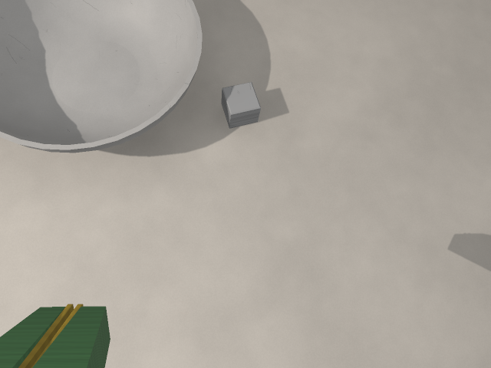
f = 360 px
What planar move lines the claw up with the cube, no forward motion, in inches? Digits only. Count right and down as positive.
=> 1.3, -1.3
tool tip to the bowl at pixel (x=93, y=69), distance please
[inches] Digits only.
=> 8.9
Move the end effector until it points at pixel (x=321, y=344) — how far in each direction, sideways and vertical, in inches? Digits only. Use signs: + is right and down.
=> 3.3, 4.1
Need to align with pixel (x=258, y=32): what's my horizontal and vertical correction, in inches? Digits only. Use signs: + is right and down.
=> 1.9, -3.4
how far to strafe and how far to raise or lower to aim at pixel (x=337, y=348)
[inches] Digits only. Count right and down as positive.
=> 3.7, 4.2
